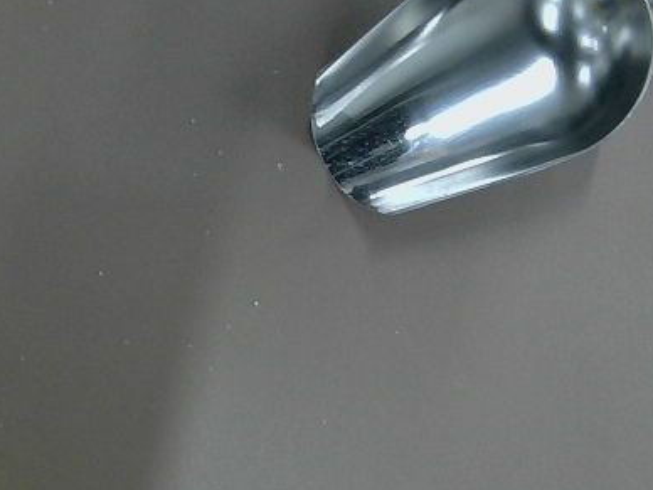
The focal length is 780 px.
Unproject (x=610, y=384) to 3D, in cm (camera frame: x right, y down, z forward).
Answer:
(13.2, 6.5, 36.0)

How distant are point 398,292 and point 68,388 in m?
0.154

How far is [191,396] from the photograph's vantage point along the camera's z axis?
354 mm

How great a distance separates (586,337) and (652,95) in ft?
0.387

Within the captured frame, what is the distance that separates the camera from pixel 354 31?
1.171 feet

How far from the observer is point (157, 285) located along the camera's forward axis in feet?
1.159

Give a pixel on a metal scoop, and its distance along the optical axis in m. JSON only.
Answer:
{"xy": [495, 73], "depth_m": 0.340}

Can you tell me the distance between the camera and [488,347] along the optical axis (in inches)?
14.13

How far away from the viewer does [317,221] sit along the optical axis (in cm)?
35.6

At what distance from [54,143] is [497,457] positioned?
0.808 ft

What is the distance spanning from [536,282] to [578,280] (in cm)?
2.0

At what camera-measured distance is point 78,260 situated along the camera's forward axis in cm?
35.2

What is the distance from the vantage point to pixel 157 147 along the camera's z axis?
13.89 inches

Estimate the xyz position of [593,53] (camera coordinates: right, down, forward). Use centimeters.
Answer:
(11.6, -8.3, 33.4)

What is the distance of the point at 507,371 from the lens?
1.178ft
